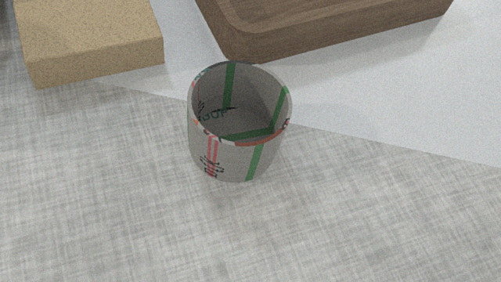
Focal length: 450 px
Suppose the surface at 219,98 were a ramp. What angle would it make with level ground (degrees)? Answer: 88 deg
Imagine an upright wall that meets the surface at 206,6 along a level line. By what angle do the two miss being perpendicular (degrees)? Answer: 90 deg
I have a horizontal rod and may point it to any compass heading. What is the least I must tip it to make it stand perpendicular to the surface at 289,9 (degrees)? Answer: 90 deg
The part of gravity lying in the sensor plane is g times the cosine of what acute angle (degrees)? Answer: 58 deg
